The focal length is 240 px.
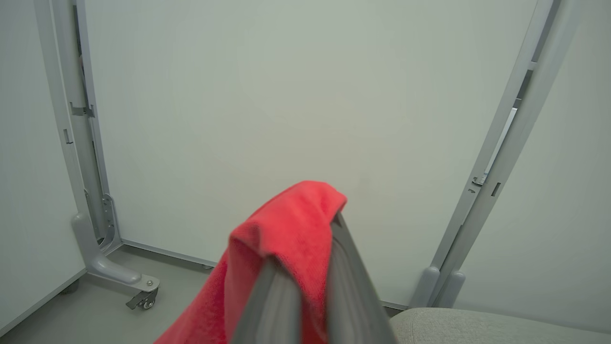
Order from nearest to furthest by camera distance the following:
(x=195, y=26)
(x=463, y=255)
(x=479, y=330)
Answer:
(x=479, y=330)
(x=195, y=26)
(x=463, y=255)

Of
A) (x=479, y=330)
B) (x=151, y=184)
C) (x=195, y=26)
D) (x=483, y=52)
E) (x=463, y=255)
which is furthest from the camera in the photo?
(x=151, y=184)

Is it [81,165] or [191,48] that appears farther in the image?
[81,165]

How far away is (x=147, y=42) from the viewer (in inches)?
20.51

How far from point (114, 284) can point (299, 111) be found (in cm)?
75.0

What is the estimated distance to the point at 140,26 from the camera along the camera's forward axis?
1.670 feet

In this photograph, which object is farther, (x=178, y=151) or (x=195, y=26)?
(x=178, y=151)

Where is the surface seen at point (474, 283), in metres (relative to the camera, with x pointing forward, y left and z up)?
(0.610, -0.454, -0.301)

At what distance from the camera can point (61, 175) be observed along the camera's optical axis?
52.0 centimetres

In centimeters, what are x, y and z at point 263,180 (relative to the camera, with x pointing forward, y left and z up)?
(60.7, 10.6, -2.4)

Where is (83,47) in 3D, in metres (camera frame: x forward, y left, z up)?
(0.533, 0.533, 0.299)

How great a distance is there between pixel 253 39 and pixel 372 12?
246 mm

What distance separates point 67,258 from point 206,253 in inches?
13.38

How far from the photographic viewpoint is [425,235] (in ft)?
1.939

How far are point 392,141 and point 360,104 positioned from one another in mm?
112

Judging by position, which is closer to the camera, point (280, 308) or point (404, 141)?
point (280, 308)

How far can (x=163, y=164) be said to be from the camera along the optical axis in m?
0.633

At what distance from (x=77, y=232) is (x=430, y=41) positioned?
93.4 centimetres

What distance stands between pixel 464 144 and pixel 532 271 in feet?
1.309

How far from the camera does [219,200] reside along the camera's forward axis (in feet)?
2.120

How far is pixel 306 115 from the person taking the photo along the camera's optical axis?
536mm

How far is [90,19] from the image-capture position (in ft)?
1.694

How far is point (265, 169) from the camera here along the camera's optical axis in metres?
0.596
